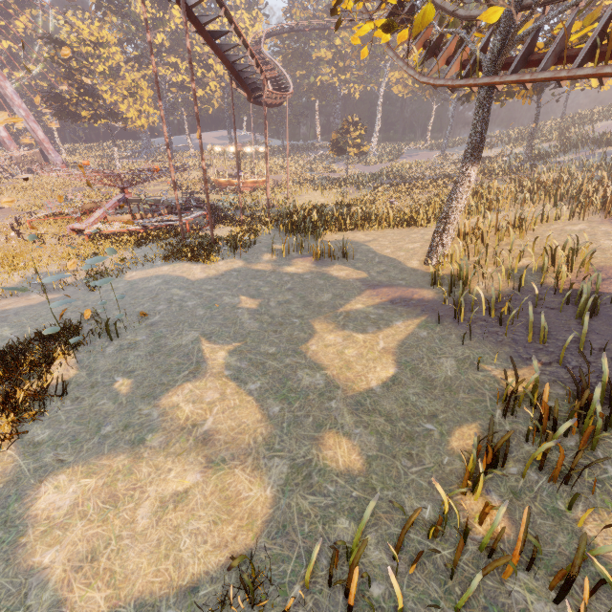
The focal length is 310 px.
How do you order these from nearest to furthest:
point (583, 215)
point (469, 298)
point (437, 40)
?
point (469, 298)
point (437, 40)
point (583, 215)

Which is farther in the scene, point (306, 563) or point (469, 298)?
point (469, 298)

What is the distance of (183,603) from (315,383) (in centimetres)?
430

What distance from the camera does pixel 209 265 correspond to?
14141 mm

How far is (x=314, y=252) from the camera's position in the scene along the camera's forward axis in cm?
1516

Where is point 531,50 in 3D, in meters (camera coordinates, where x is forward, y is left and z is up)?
(9.27, -6.82, 7.75)

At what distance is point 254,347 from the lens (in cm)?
848

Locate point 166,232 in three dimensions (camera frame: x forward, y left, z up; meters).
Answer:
(19.44, 8.84, 4.65)

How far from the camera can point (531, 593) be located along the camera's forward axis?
12.8ft

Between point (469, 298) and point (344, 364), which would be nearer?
point (344, 364)

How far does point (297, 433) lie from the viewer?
6.02m

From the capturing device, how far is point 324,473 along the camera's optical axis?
17.4 ft

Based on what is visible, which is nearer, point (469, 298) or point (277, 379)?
point (277, 379)

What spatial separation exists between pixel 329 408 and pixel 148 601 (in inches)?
157

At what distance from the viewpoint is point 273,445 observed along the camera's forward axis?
5.79m

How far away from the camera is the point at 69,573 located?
4.04 metres

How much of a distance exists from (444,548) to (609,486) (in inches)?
115

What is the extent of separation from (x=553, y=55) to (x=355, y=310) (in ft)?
29.9

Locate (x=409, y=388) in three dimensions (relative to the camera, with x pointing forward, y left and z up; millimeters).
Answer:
(7137, -2420, -1929)

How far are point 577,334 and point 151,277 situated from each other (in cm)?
1425

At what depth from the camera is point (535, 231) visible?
14.6 m

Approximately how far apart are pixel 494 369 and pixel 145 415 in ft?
26.2

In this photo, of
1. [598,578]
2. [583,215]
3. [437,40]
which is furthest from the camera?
[583,215]
